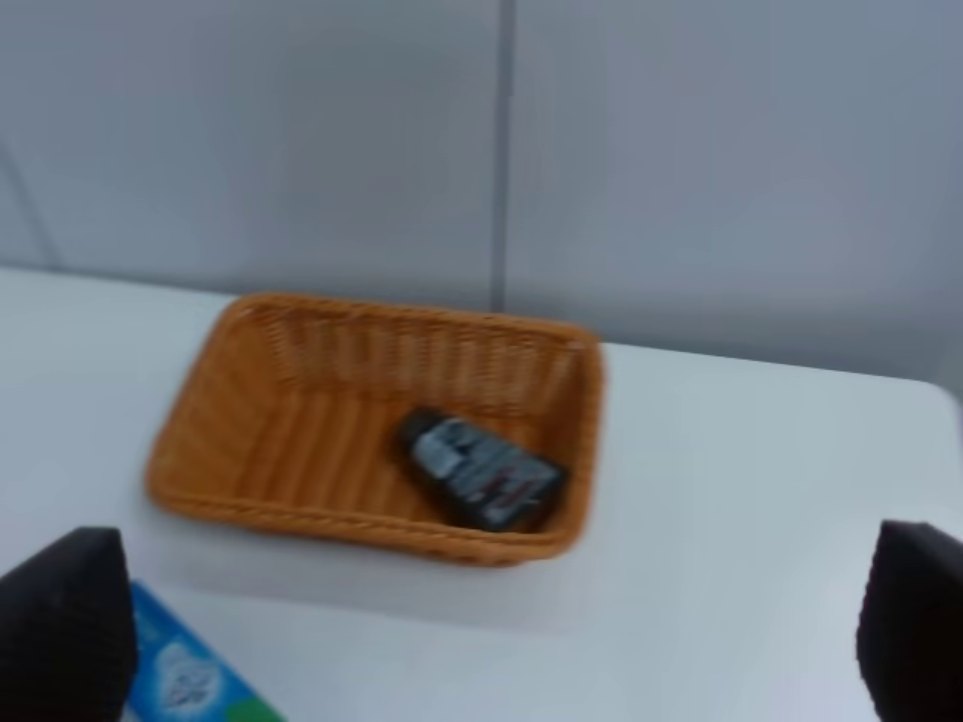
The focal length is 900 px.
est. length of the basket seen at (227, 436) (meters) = 0.292
